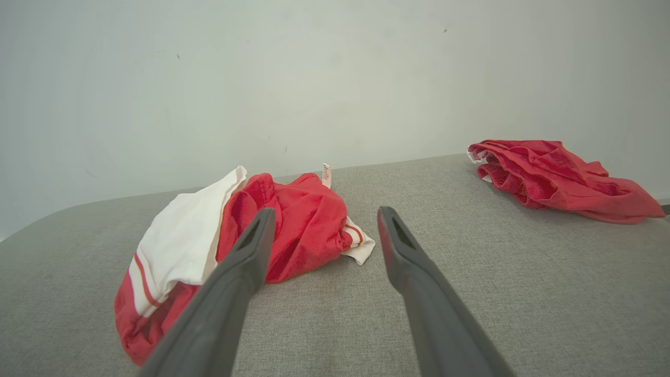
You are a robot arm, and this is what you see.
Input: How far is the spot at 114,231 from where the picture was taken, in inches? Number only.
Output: 14.7
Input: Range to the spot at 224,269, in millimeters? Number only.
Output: 76
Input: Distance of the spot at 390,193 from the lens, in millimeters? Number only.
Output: 350
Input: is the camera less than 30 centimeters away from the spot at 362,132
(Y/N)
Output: N.
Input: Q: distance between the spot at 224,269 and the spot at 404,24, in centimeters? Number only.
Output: 60.3
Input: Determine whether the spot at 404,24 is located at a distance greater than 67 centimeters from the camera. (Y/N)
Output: N.
